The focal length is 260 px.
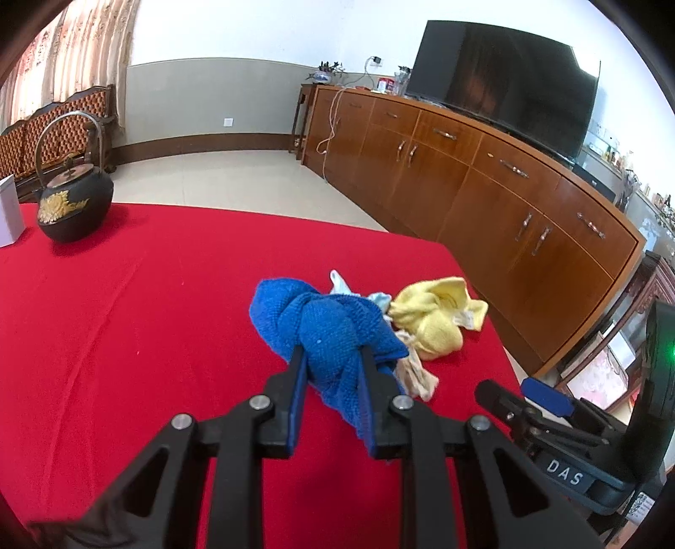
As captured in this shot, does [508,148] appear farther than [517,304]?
No

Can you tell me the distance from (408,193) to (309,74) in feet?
5.988

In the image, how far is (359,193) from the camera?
1.548m

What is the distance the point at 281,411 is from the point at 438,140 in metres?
1.262

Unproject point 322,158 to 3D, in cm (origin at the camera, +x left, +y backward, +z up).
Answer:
(5.5, -181.9, 100.1)

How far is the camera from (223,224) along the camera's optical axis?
0.327 metres

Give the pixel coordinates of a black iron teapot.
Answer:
(74, 203)

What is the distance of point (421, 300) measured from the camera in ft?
0.708

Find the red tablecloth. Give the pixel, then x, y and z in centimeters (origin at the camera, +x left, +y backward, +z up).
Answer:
(147, 338), at (15.5, -17.8, -4.3)

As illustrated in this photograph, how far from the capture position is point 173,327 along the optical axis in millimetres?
194

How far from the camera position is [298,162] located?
212.4cm

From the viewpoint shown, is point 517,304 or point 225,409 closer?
point 225,409

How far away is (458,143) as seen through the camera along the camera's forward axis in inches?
35.12

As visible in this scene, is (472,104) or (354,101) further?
(354,101)

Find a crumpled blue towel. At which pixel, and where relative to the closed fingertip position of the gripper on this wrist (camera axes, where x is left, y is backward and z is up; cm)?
(321, 321), offset (0.3, 1.3, 1.9)

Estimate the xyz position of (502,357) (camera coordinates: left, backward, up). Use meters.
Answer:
(-0.200, -0.241, -0.081)

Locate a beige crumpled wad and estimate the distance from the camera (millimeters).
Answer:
(416, 376), 168 millimeters

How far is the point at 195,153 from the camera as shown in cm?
195.2

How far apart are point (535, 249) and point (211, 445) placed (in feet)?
3.471

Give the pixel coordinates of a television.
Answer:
(506,80)

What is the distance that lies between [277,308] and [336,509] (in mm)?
132

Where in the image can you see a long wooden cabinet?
(485, 190)

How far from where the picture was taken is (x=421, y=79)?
3.808 ft
